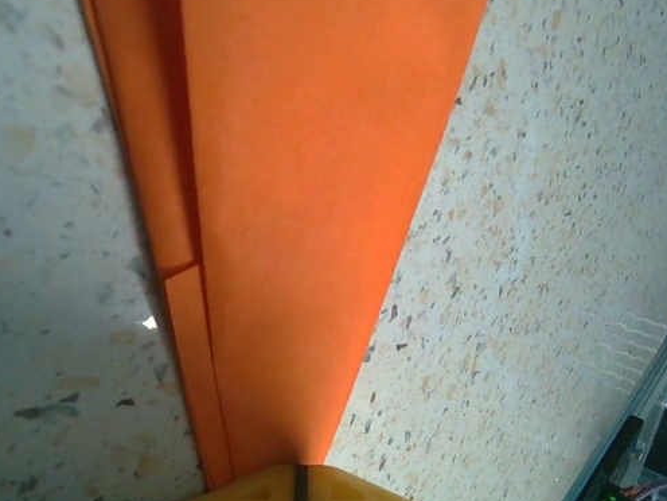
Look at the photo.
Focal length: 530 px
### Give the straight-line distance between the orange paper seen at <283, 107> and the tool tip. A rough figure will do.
The orange paper seen at <283, 107> is 7 cm away.

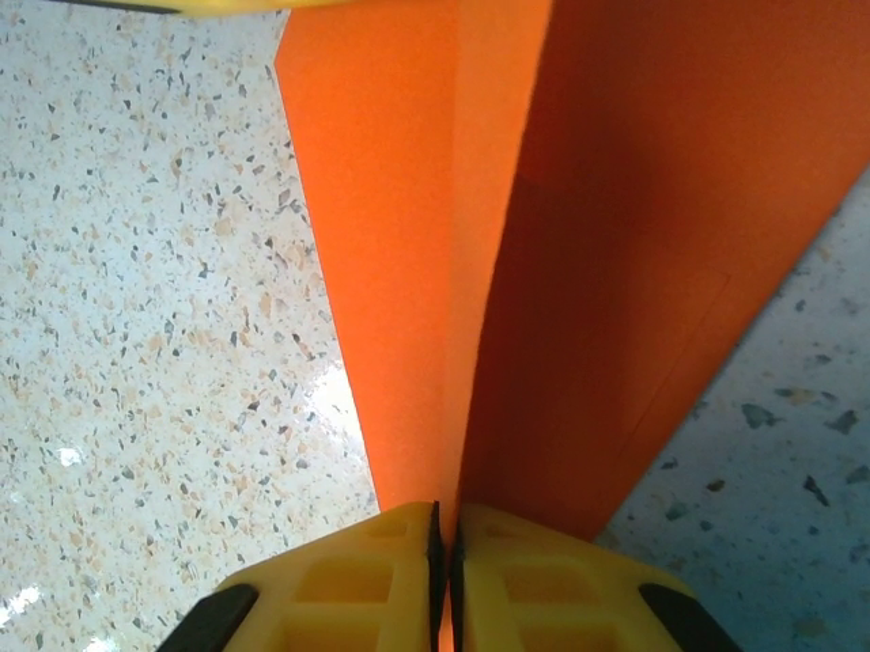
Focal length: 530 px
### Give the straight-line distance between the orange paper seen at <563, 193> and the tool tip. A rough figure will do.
The orange paper seen at <563, 193> is 6 cm away.

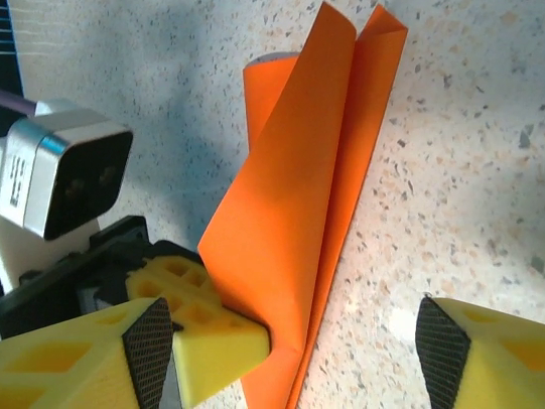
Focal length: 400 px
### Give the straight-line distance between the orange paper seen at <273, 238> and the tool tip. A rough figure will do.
The orange paper seen at <273, 238> is 4 cm away.

